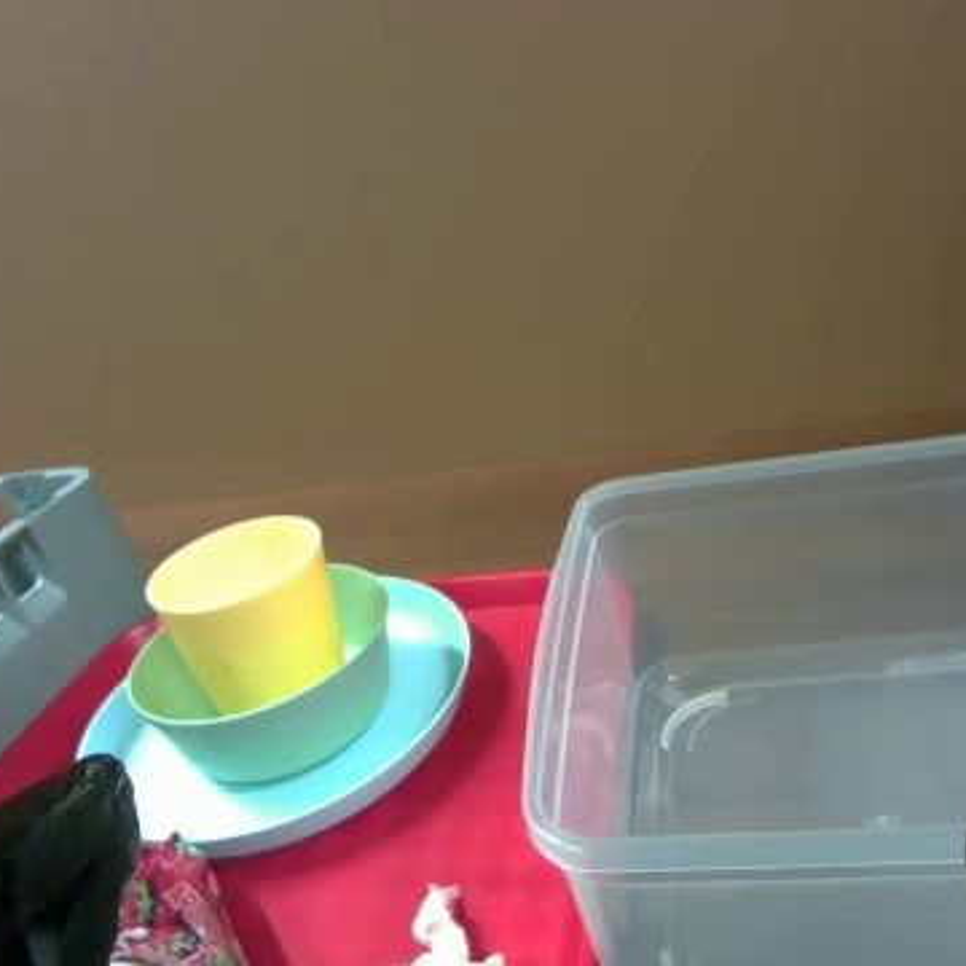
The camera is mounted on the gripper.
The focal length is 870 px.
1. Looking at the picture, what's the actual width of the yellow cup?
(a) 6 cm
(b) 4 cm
(a)
